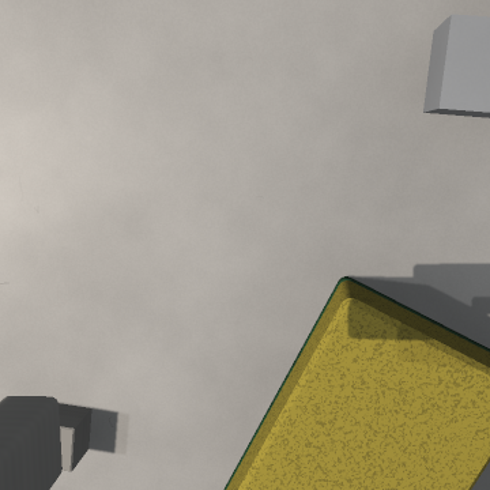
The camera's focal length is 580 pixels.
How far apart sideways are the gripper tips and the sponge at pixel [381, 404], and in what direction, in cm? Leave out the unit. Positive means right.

+3.3

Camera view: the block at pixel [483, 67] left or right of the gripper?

right

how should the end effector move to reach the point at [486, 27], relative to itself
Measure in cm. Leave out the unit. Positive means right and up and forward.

[+6.2, +9.2, +8.8]

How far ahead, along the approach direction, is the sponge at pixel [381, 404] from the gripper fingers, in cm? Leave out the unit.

8.6

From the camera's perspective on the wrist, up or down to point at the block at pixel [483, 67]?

up

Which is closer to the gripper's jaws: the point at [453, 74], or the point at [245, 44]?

point at [453, 74]

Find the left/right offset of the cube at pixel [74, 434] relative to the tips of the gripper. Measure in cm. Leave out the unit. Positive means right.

-8.2

